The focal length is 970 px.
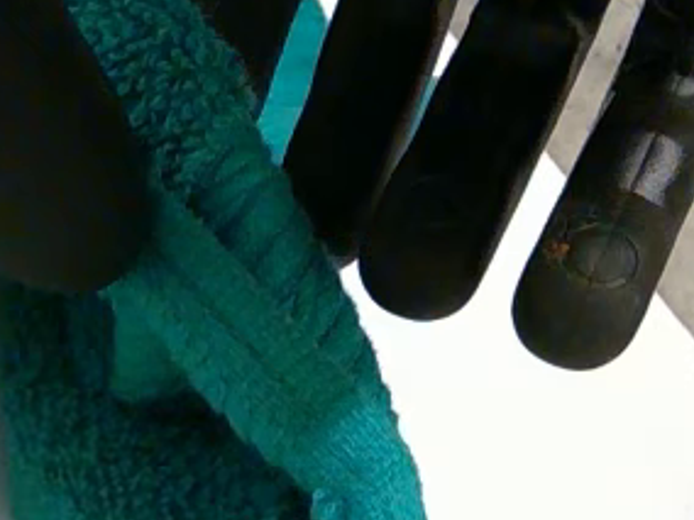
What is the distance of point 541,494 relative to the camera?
312 millimetres

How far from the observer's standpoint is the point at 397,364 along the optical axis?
0.967 feet

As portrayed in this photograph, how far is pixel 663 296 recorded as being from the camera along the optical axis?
64.0cm

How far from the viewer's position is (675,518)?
38.7 centimetres

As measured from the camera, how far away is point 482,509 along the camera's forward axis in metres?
0.279
